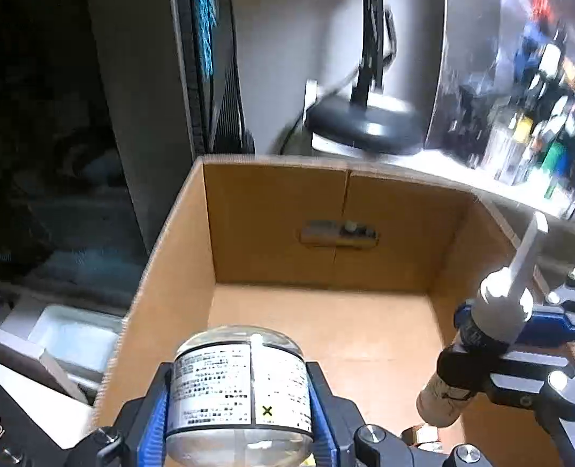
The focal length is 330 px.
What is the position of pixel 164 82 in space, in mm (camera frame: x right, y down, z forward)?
(-98, -133, 248)

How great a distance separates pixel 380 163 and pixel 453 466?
1.057 feet

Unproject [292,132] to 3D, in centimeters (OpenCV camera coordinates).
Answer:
(0.9, -12.8, 40.4)

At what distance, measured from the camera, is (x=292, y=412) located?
0.080m

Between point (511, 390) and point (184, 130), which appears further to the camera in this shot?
point (184, 130)

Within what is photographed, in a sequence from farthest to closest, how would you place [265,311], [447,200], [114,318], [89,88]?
[114,318], [265,311], [447,200], [89,88]

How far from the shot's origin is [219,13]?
0.968ft

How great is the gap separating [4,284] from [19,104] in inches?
16.05

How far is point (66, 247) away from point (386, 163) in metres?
0.426

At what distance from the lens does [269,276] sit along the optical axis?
1.205ft

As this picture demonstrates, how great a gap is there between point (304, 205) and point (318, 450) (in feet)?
0.823

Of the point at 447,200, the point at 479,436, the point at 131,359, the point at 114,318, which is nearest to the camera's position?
the point at 131,359

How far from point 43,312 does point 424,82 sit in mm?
697

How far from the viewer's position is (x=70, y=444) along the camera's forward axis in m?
0.201

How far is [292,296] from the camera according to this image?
14.45 inches

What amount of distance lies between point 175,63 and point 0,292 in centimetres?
55.5

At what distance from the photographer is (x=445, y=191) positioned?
11.76 inches

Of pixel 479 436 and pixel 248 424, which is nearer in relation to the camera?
pixel 248 424

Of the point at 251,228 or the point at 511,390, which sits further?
the point at 251,228

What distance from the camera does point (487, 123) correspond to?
342 mm

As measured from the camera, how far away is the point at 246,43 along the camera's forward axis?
0.440 m

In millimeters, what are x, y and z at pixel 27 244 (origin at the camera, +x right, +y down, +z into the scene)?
(-397, 0, 396)

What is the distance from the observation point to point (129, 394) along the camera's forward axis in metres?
0.130
